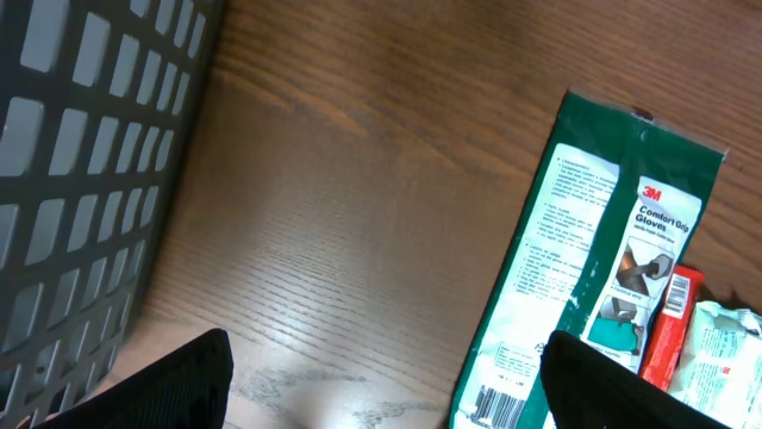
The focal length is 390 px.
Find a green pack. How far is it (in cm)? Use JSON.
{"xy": [623, 184], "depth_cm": 29.1}
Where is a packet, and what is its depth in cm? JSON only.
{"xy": [668, 334], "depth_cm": 30.2}
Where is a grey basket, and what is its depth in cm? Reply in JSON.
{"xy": [104, 58], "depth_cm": 15.2}
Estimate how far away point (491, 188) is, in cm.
29.9
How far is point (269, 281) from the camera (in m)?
0.299
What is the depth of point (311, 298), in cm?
30.2
